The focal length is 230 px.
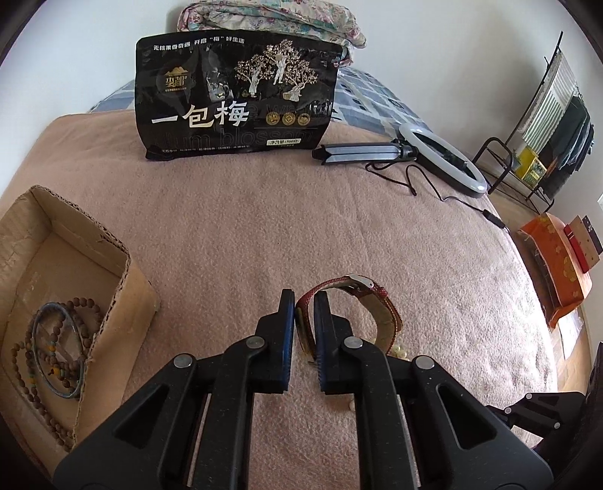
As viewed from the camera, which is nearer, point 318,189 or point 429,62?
point 318,189

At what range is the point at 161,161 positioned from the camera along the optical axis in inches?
8.95

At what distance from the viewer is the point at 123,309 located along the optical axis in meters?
0.088

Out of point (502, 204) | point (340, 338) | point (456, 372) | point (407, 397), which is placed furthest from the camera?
point (502, 204)

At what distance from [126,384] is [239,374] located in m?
0.116

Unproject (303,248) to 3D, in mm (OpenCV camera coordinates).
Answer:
(2, 3, 205)

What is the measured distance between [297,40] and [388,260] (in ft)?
0.839

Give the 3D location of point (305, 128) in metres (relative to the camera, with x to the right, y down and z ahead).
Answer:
(0.004, -0.147, 0.270)

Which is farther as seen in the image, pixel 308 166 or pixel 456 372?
pixel 308 166

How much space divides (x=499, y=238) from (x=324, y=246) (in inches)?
14.67

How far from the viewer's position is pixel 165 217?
18.7cm

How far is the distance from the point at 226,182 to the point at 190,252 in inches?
3.63

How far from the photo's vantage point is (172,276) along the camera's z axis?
0.159 metres

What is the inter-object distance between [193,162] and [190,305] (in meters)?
0.170

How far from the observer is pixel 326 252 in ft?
0.684

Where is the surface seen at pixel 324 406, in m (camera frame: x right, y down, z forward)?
(0.015, 0.110, 0.131)

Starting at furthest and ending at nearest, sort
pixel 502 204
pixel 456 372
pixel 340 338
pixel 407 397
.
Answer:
1. pixel 502 204
2. pixel 456 372
3. pixel 340 338
4. pixel 407 397

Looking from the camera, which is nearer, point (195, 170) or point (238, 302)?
point (238, 302)

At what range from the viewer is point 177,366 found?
0.063 m

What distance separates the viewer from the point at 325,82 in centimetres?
23.3

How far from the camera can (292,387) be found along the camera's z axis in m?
0.136

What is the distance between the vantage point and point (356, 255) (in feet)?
0.706

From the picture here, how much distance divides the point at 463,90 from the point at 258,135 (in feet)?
5.968
